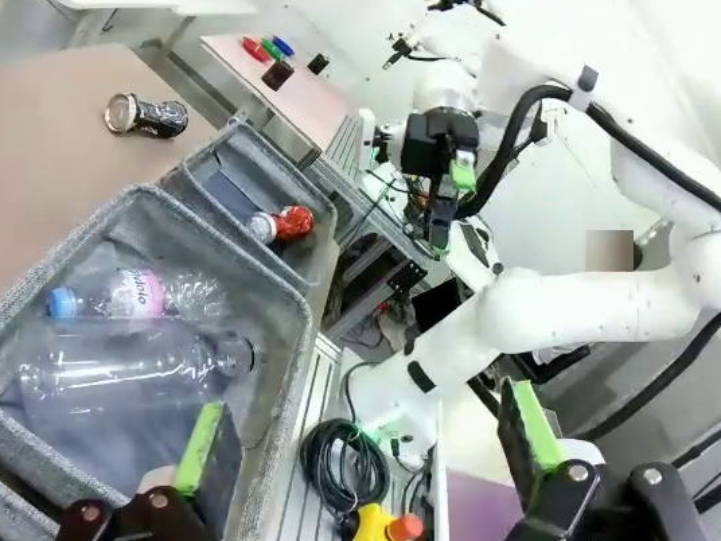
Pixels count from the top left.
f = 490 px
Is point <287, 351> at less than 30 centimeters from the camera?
no
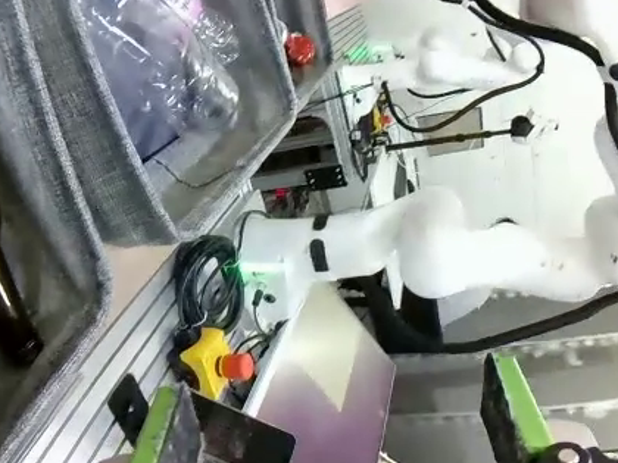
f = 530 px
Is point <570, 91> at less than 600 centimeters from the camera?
yes
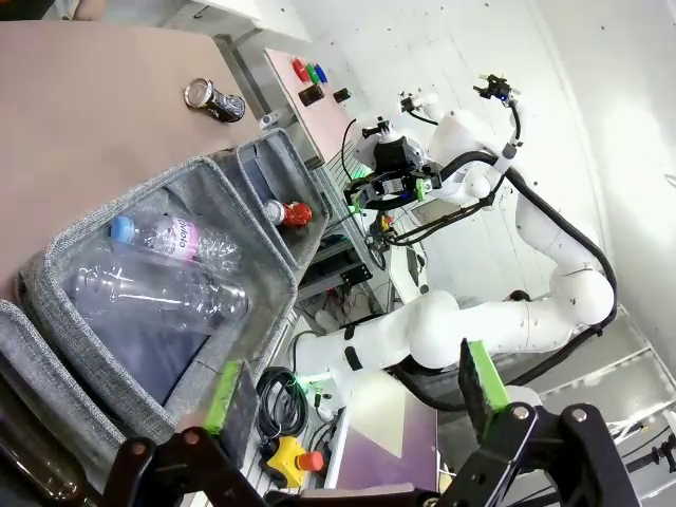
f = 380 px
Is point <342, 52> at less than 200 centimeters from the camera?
no
